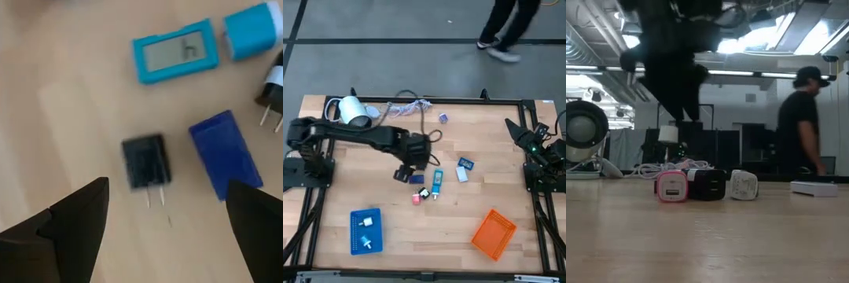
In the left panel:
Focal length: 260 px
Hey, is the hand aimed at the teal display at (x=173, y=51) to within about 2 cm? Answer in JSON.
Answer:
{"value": false}
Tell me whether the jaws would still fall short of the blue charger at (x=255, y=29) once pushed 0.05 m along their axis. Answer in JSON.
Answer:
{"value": true}
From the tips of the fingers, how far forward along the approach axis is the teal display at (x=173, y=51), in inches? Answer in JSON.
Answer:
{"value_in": 4.5}
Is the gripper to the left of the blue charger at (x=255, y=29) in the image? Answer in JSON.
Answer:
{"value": true}
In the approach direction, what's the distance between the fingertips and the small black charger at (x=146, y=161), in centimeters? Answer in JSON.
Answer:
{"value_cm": 7.3}
